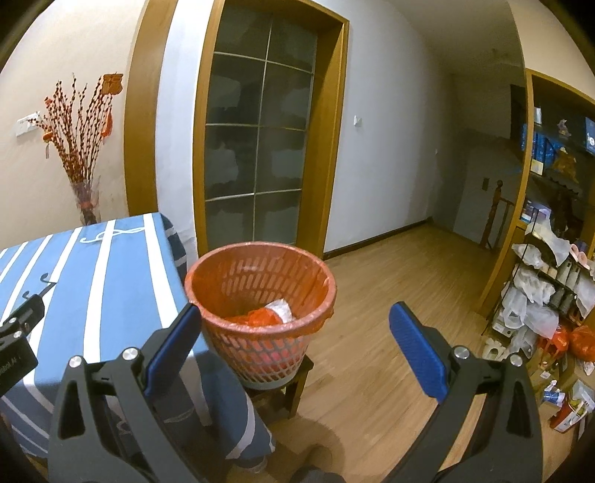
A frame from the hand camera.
Operator: Give me the depth of point (357, 83). Give it in meters.
Robot: 1.4
Operator: From where the camera stands, is point (243, 70) or point (381, 216) closer?
Robot: point (243, 70)
Operator: Taking depth into account, what's the distance between point (438, 235) and point (274, 89)? Give it in meters.
Robot: 3.1
Operator: Need depth of point (454, 118) from the camera. Give it in meters.
Robot: 2.9
Operator: Point (388, 333) or point (438, 235), which one's closer?
Robot: point (388, 333)
Operator: If I'm looking through this camera, how far away is point (274, 89)? Give it in meters.
Robot: 1.4
